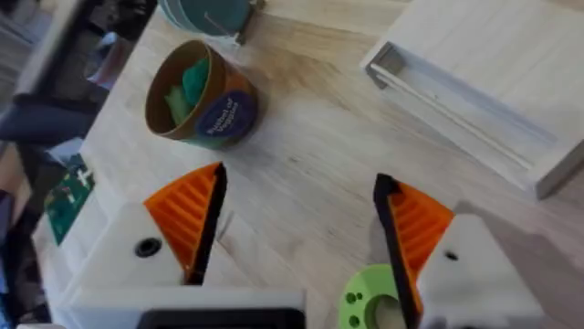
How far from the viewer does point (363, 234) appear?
1.087 feet

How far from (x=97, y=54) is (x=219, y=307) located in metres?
1.085

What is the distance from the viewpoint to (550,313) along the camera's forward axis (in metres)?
0.235

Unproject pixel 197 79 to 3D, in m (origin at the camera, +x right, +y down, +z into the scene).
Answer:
(-0.121, -0.099, 0.411)

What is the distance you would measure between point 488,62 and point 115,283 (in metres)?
0.276

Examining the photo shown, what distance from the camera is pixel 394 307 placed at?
11.53 inches

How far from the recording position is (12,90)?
6.632ft

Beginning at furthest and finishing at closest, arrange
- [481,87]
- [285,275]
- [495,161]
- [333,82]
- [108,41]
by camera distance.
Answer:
[108,41], [333,82], [285,275], [495,161], [481,87]

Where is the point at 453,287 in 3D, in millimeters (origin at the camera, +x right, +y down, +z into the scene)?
(68, 55, 144)

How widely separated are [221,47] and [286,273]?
16.05 inches

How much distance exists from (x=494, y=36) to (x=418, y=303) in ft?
0.718

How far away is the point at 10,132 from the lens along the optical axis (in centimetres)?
127.3

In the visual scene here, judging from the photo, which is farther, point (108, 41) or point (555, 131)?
point (108, 41)

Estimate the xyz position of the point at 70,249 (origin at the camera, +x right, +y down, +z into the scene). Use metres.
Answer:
(-0.467, 0.186, 0.692)

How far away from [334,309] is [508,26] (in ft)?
0.938

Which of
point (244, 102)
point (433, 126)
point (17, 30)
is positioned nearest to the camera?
point (433, 126)

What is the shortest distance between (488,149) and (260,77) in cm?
32.7

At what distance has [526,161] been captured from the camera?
0.779ft

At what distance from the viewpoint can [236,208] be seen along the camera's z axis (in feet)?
1.457

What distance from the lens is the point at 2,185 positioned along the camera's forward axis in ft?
4.709

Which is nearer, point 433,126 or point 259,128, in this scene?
point 433,126

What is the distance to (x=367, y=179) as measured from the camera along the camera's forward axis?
0.346m

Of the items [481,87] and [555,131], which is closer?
[555,131]
